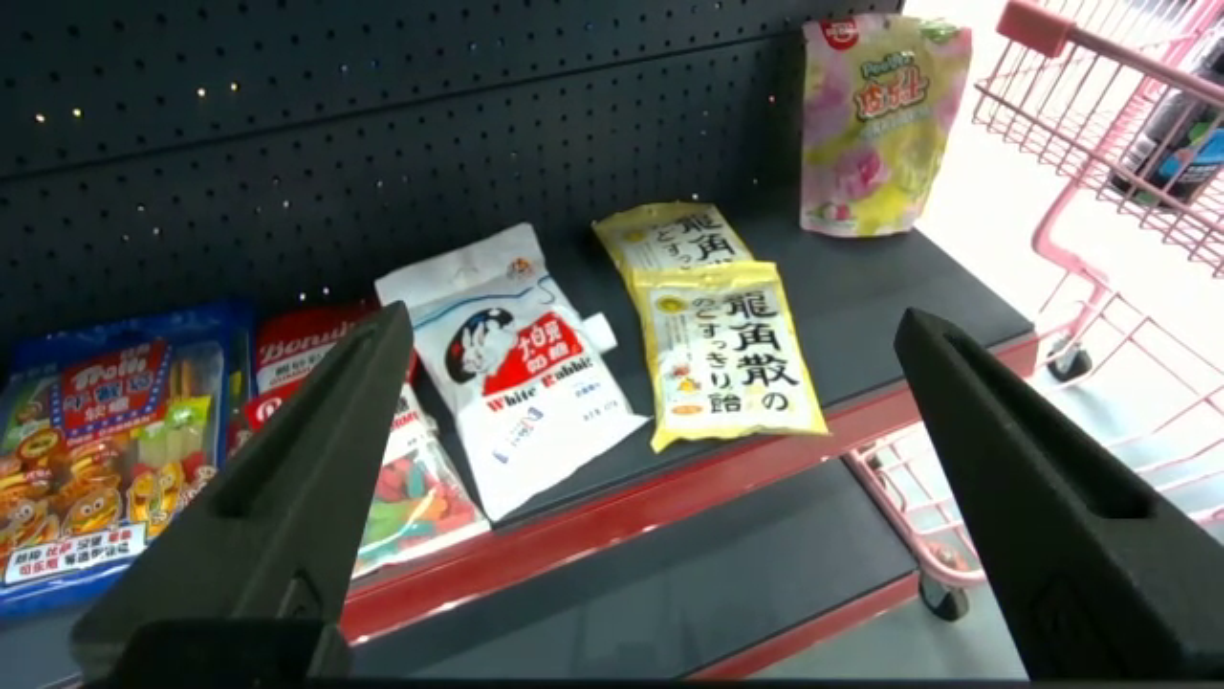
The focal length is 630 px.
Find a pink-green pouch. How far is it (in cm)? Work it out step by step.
Position in the image: (880, 115)
Opposite edges: (801, 124), (950, 126)
Span in pixels = sqrt((950 - 801)^2 + (126 - 124)^2) = 149 px
Real span ≈ 15.0 cm
Depth = focal length * real span / span in pixels = 630 * 15.0 / 149 = 63.4 cm
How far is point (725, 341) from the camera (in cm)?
51.7
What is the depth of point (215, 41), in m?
0.426
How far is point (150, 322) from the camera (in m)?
0.516
